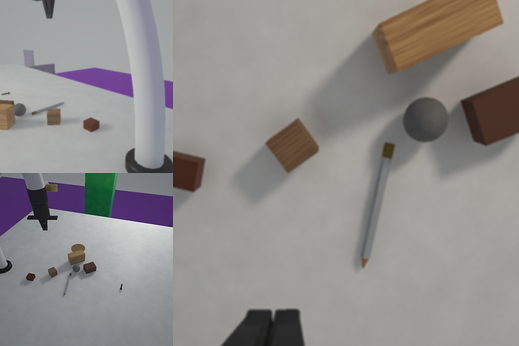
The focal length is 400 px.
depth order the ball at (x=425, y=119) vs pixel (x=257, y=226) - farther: Pixel (x=257, y=226).
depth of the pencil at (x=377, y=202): 42.3 centimetres.
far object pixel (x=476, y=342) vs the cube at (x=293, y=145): Pixel (x=476, y=342).
